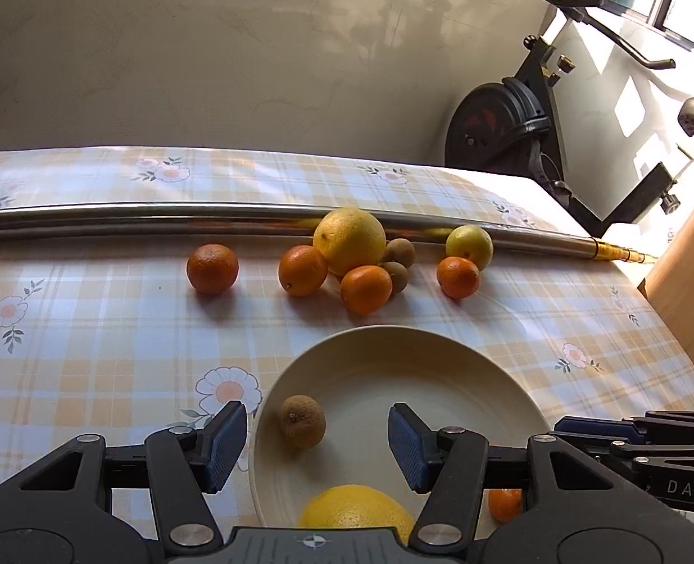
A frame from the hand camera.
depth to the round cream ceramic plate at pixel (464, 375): 28.5 centimetres
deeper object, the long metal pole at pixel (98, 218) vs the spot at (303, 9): The spot at (303, 9)
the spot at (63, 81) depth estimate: 105.7 centimetres
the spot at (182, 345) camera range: 26.1 centimetres
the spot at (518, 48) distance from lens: 143.6 centimetres
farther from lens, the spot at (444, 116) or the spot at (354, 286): The spot at (444, 116)
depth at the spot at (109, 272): 28.8 centimetres
